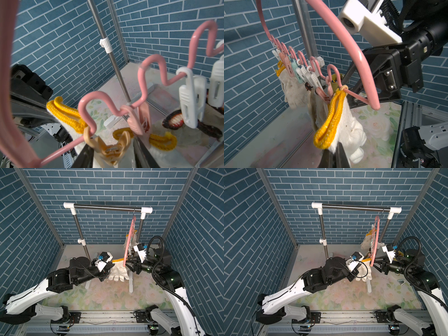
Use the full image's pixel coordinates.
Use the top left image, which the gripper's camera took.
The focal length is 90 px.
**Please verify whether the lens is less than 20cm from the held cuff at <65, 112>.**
yes

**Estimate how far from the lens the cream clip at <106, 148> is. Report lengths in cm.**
approx. 8cm

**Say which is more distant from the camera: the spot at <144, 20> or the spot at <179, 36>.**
the spot at <144, 20>

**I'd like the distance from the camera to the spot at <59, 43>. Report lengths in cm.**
approx. 63cm

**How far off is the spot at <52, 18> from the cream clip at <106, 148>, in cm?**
approx. 74cm

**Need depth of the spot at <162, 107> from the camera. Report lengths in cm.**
approx. 52cm

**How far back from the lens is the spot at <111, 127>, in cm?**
approx. 54cm

